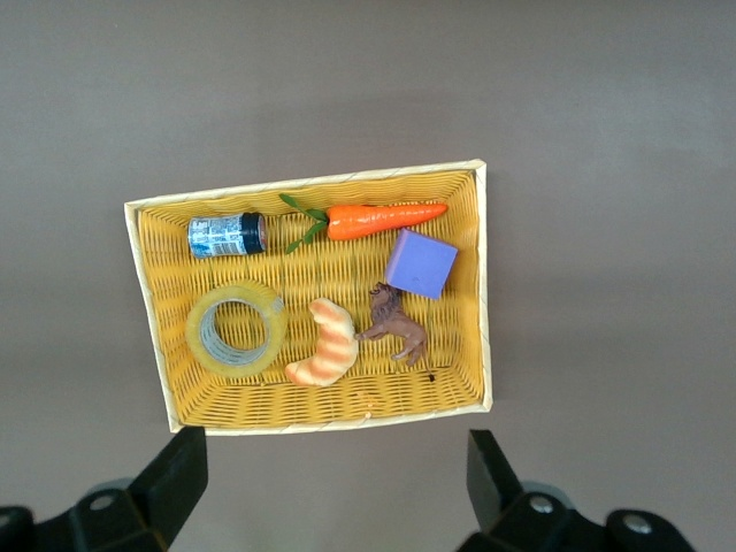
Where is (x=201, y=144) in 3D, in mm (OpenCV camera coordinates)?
(-201, -159, 526)

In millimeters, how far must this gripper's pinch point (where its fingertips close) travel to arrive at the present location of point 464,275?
383

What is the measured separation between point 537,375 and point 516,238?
18.3 centimetres

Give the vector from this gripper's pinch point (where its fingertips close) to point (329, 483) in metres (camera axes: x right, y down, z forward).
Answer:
(-0.046, 0.223, 0.444)

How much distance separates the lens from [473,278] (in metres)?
0.503

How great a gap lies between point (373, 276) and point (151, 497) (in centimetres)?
45.0

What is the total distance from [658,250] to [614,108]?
183mm

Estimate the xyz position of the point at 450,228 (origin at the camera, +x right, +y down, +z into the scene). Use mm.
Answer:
(96, -60, 537)

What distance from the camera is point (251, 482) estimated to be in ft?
1.992

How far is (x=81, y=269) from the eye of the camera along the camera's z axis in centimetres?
55.2

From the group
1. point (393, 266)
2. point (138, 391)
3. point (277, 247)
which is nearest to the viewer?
point (393, 266)

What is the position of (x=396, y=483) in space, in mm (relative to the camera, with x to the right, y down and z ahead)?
(35, 283, 609)

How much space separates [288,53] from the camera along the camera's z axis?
1.669 ft

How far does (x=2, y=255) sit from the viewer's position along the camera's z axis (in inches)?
21.56

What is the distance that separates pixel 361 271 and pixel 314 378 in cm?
14.4

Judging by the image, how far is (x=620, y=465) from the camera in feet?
1.979

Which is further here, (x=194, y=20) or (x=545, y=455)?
(x=545, y=455)

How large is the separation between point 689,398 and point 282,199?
0.585 m

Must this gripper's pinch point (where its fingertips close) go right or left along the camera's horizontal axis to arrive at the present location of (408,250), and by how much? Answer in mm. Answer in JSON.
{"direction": "right", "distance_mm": 52}

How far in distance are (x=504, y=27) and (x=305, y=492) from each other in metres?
0.642

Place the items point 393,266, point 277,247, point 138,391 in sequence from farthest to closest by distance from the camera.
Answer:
point 138,391 > point 277,247 > point 393,266

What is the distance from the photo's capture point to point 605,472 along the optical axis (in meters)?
0.605

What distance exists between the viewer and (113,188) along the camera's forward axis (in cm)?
53.4

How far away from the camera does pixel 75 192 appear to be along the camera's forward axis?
53.4cm

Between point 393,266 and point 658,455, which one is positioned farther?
point 658,455

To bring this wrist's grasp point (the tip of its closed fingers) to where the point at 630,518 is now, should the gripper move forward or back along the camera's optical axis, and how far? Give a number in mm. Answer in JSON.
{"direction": "back", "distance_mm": 67}
